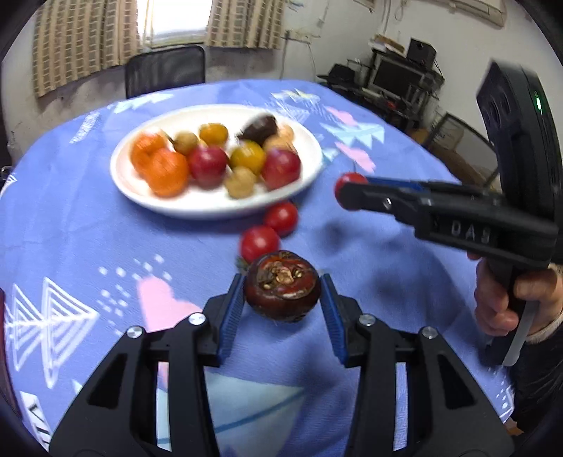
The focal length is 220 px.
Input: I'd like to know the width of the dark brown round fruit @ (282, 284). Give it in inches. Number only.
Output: 1.6
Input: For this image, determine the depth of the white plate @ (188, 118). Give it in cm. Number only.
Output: 28.6
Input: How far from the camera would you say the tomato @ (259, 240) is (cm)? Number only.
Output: 15.4
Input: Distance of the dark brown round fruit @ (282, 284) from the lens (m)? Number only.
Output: 0.104
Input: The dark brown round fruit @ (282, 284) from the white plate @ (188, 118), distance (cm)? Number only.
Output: 30.2
